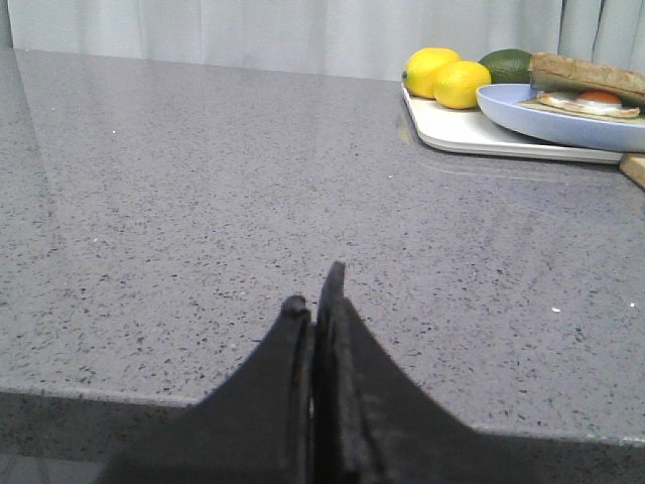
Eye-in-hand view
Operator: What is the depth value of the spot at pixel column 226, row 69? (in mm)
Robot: about 754 mm
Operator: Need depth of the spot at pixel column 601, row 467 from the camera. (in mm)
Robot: about 186 mm
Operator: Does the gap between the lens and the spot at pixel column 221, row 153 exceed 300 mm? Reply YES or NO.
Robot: YES
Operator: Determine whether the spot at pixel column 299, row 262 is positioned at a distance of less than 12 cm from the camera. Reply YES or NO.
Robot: NO
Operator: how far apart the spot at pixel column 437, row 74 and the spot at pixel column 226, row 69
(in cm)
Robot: about 32.5 cm
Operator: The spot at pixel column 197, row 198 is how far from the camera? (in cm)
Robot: about 34.4 cm
